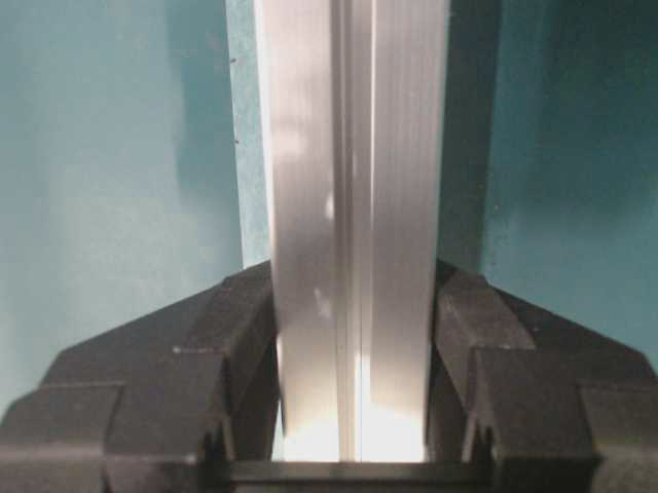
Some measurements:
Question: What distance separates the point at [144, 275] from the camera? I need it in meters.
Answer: The point at [144, 275] sits 0.19 meters from the camera.

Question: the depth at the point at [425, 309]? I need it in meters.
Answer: The camera sees the point at [425, 309] at a depth of 0.12 meters.

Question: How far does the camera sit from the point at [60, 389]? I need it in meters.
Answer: The point at [60, 389] appears at a camera distance of 0.08 meters.

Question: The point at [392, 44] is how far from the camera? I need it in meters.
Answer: The depth of the point at [392, 44] is 0.10 meters.

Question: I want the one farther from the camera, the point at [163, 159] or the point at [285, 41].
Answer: Of the point at [163, 159] and the point at [285, 41], the one sitting further away is the point at [163, 159].

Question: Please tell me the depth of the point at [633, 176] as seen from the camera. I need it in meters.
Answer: Relative to the camera, the point at [633, 176] sits at a depth of 0.17 meters.

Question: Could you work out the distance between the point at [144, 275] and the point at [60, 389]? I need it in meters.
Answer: The Euclidean distance from the point at [144, 275] to the point at [60, 389] measures 0.11 meters.

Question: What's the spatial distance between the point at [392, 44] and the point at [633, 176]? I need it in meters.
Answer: The distance of the point at [392, 44] from the point at [633, 176] is about 0.10 meters.

